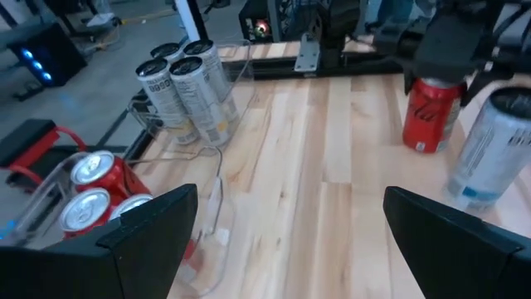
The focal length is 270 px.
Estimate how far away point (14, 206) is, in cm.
174.5
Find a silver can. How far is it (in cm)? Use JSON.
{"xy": [188, 73], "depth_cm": 40.5}
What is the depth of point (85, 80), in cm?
291.0
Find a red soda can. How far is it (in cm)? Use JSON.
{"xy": [85, 213], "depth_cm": 28.9}
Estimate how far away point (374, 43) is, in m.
0.344
